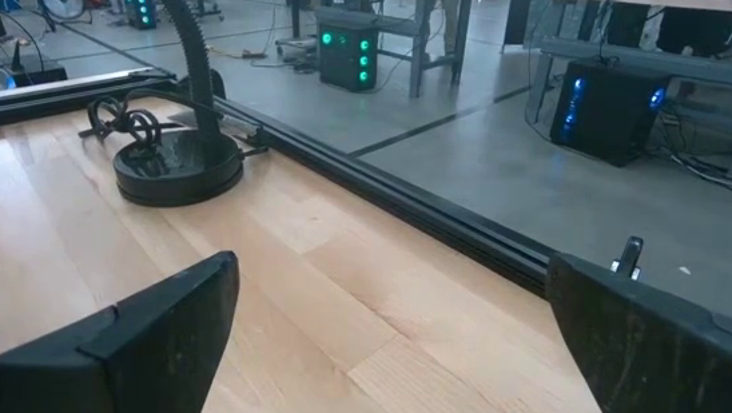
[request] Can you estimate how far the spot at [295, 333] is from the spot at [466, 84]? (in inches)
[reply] 141.6
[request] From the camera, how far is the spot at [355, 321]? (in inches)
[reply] 11.6
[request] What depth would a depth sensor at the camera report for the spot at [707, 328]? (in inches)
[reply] 2.7
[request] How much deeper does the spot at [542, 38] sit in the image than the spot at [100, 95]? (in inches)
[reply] 74.1
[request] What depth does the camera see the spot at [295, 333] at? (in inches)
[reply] 11.1
